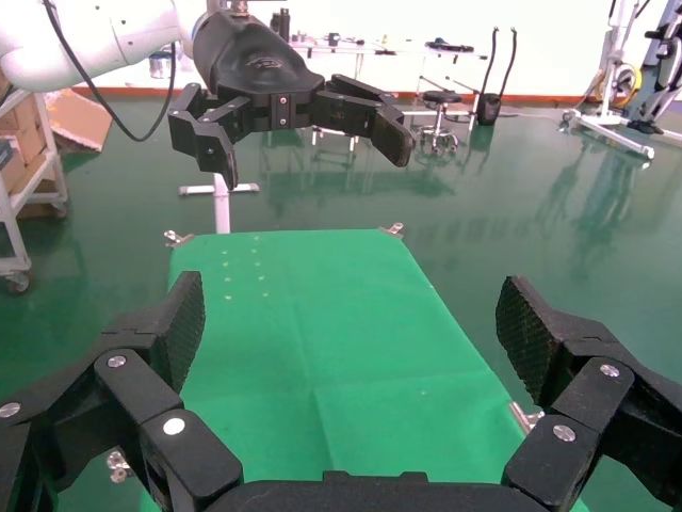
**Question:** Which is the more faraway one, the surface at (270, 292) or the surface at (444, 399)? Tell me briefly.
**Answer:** I'd go with the surface at (270, 292).

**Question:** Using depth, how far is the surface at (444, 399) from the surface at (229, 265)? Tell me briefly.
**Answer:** Around 615 mm, point to point.

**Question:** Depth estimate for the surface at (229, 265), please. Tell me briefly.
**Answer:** 1147 mm or so.

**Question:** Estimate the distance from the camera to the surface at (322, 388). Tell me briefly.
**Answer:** 816 mm.

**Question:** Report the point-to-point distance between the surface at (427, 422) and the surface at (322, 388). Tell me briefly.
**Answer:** Close to 188 mm.

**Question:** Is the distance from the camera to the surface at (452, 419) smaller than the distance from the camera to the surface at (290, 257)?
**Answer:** Yes.

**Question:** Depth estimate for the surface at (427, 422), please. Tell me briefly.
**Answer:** Maybe 758 mm.

